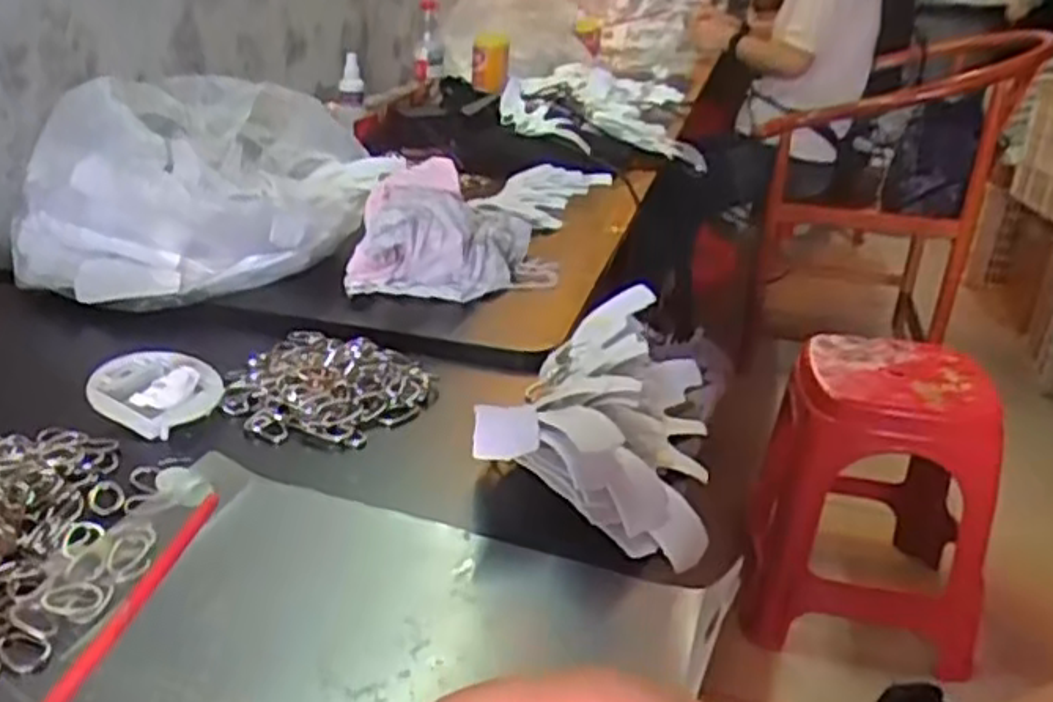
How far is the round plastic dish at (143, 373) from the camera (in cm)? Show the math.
Edge pixels: (85, 395), (223, 395)
Physical size ≈ 9.6 cm
Apparent size = 223 - 85 = 138 px
Focal length ≈ 890 px
Depth = focal length * physical size / apparent size = 890 * 9.6 / 138 = 61.9 cm
